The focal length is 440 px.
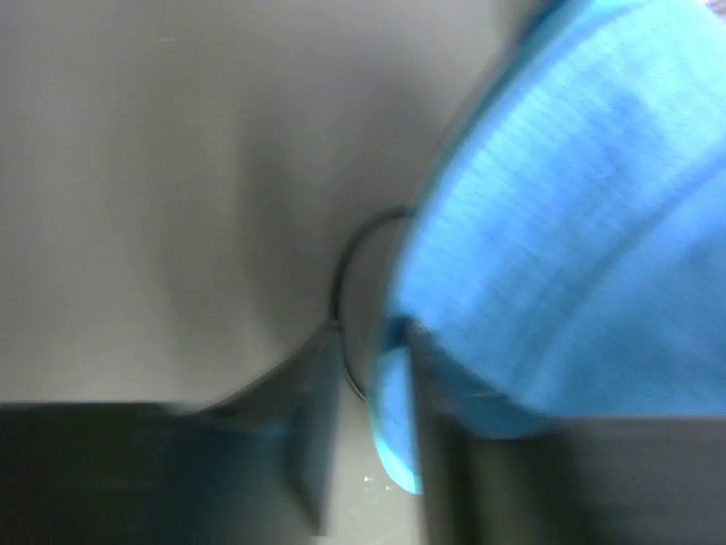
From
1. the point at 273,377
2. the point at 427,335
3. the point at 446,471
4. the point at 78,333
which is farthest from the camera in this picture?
the point at 78,333

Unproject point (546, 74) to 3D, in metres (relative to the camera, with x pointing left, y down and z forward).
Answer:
(-0.051, -0.057, 0.127)

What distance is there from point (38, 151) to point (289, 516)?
0.579 feet

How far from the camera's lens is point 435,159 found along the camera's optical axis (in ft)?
1.065

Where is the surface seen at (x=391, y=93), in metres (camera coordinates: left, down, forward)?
(-0.016, -0.121, 0.298)

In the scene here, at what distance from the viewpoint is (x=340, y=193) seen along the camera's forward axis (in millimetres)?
267

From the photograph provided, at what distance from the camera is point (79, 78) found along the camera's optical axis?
18.0 centimetres

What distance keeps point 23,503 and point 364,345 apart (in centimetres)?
24.7

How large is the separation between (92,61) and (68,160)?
44mm

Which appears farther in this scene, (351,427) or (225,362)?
(351,427)

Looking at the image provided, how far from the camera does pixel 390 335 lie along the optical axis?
0.469 feet

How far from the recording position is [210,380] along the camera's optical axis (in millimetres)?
212

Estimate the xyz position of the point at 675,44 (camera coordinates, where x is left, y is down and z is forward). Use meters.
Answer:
(-0.091, -0.068, 0.130)

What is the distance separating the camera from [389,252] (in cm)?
29.2

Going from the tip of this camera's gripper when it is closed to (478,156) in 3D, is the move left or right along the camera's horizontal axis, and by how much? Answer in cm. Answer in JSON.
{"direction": "right", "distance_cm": 3.1}

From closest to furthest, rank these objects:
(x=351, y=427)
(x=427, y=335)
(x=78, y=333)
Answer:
(x=427, y=335) → (x=78, y=333) → (x=351, y=427)

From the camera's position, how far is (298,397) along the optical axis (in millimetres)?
83

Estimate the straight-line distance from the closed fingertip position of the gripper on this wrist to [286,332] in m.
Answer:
0.102

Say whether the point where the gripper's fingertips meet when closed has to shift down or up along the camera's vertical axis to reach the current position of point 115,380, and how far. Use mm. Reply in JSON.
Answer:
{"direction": "down", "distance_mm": 26}

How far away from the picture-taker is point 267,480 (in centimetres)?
5.5

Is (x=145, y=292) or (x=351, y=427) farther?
(x=351, y=427)

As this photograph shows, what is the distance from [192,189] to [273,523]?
0.178 meters

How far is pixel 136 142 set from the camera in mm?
194

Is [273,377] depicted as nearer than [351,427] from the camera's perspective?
Yes

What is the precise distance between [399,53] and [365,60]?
0.114 feet

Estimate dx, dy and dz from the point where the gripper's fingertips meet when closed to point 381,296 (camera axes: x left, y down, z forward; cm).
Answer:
(-0.7, -0.4, 13.7)

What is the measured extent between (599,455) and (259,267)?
0.212 metres
